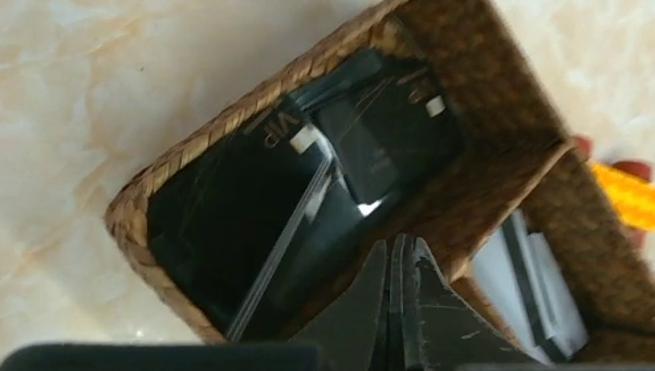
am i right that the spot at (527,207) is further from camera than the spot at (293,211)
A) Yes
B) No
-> A
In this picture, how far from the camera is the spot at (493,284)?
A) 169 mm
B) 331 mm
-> B
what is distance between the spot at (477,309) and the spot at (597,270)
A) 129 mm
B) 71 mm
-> A
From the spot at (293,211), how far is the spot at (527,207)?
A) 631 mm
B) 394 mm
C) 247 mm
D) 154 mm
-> D
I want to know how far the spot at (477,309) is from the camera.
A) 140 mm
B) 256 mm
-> B
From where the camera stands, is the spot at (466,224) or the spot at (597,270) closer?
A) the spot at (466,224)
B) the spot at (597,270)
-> A
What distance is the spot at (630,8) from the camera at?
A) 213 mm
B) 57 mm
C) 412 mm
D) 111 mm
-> C
